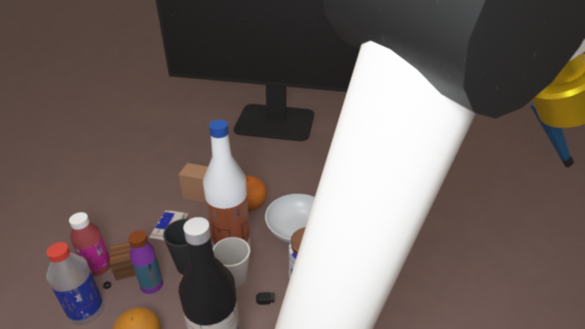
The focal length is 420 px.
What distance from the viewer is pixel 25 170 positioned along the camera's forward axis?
3.501 ft

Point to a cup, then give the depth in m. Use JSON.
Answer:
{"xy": [234, 255], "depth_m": 0.814}

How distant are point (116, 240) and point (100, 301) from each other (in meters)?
0.167

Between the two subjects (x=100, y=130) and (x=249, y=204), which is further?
(x=100, y=130)

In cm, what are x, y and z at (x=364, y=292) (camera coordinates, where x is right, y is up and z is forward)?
(5.3, -9.4, 31.1)

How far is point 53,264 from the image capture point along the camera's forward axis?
25.97 inches

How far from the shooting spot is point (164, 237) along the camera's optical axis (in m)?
0.769

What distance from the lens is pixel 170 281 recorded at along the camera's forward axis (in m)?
0.806

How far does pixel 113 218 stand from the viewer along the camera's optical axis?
938 mm

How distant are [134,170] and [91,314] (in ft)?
1.402

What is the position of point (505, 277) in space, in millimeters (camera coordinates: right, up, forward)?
(413, -220, 824)

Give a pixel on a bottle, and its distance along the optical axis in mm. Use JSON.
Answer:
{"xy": [89, 243], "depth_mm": 765}

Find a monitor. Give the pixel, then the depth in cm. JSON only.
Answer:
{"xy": [258, 55], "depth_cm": 113.6}

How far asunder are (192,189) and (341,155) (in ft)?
2.419

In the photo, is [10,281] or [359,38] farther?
[10,281]

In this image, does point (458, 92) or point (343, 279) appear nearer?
point (458, 92)

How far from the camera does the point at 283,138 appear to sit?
3.893 ft

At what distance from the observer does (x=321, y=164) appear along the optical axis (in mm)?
1103

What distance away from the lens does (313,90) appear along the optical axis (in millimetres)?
1429

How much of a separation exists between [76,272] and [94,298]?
7.7 centimetres
